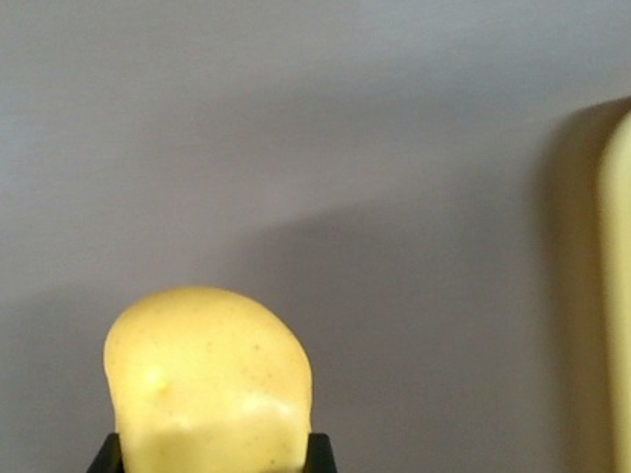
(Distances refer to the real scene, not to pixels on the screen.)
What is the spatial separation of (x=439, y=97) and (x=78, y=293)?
0.568ft

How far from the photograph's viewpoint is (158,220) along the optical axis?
238 millimetres

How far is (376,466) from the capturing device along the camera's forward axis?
28.2 cm

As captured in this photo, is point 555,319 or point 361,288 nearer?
point 361,288

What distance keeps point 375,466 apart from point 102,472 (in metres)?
0.18

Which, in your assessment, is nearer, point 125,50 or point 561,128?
point 125,50

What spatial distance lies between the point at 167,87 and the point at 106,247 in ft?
0.23

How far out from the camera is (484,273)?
27.9 cm

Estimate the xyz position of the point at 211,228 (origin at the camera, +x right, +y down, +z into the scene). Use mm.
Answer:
(-44, -3, 244)

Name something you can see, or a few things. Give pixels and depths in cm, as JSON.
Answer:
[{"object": "potato", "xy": [208, 413], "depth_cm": 12.1}]

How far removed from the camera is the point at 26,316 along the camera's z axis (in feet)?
0.76

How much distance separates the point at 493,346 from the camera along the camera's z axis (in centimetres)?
28.6

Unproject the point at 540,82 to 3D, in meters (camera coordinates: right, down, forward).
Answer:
(0.097, -0.066, 0.270)

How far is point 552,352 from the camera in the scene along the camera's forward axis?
0.29 metres

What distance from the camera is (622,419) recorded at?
0.30 metres

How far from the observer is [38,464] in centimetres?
24.0

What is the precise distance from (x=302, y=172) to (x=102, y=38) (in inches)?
3.74

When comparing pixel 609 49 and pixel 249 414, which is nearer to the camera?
pixel 249 414
